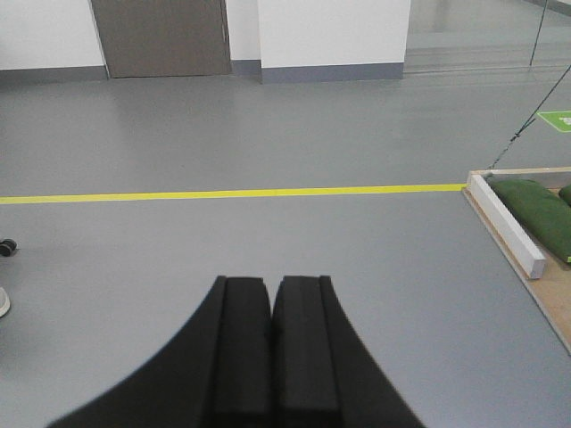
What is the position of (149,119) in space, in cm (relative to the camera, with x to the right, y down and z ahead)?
(-73.1, -44.0, 259.8)

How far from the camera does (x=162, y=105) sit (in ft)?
9.116

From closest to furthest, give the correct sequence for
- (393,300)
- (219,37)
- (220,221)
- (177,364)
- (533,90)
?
(177,364) → (393,300) → (220,221) → (533,90) → (219,37)

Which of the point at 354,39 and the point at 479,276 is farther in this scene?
the point at 354,39

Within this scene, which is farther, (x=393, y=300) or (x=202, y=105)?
(x=202, y=105)

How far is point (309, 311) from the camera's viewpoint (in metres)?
0.116

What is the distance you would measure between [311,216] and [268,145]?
0.649m

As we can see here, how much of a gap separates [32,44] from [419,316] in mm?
3190

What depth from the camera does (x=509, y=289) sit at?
1311 mm

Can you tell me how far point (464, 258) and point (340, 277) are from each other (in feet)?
1.364

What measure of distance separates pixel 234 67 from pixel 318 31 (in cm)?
68.5

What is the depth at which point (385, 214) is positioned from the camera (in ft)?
5.453

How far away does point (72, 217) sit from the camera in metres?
1.751

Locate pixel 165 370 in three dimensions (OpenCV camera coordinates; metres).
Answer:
(-0.023, 0.037, 0.094)

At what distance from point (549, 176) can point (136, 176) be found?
5.594 feet

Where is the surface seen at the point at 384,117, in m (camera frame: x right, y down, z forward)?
(0.614, -0.424, 2.440)

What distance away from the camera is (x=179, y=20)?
306.9cm

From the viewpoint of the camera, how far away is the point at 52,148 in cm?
231.2

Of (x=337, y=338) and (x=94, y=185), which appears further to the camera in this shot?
(x=94, y=185)

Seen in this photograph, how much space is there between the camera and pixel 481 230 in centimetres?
154.8

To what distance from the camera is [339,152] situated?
210.9 cm

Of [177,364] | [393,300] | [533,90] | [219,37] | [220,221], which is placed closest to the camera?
[177,364]

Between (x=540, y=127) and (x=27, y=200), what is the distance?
96.40 inches
